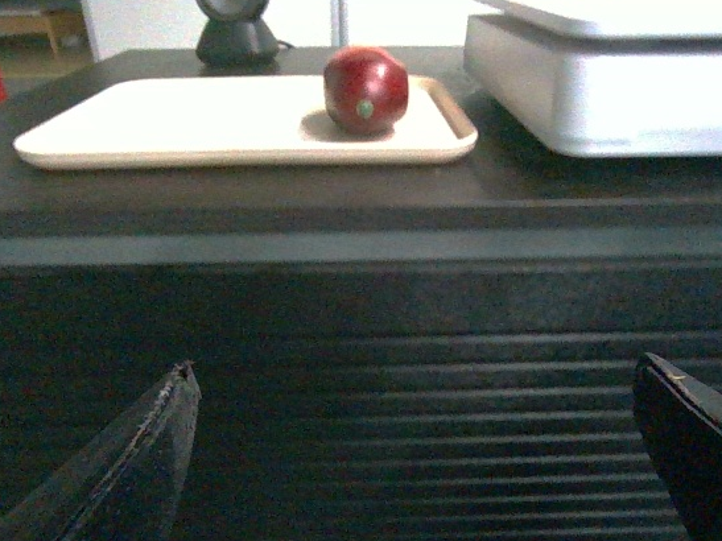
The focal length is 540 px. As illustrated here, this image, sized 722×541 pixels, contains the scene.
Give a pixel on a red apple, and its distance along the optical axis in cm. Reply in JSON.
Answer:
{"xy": [366, 89], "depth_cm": 35.2}

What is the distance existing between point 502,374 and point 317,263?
13.8 centimetres

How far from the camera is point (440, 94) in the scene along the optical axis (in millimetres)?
465

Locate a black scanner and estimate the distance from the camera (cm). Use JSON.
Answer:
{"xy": [235, 4], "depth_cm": 64.5}

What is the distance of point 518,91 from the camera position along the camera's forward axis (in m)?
0.36

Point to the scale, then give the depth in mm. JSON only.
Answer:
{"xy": [617, 87], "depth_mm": 279}

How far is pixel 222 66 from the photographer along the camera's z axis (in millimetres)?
654

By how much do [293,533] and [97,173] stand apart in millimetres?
294

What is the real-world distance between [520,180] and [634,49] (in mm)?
88

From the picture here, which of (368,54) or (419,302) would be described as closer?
(419,302)

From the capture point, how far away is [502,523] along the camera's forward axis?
405 millimetres

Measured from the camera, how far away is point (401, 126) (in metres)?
0.41

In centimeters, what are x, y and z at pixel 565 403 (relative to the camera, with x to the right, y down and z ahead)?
(13.4, 8.7, 34.7)

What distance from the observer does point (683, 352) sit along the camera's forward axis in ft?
1.08

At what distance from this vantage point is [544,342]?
0.33 m

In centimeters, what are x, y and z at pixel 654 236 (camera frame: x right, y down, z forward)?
(16.4, -1.9, 29.5)

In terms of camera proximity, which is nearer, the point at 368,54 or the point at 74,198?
the point at 74,198

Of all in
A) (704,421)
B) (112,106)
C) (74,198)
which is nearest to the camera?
(704,421)

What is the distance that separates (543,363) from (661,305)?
0.253 ft

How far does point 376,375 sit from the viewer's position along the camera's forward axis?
1.091 ft
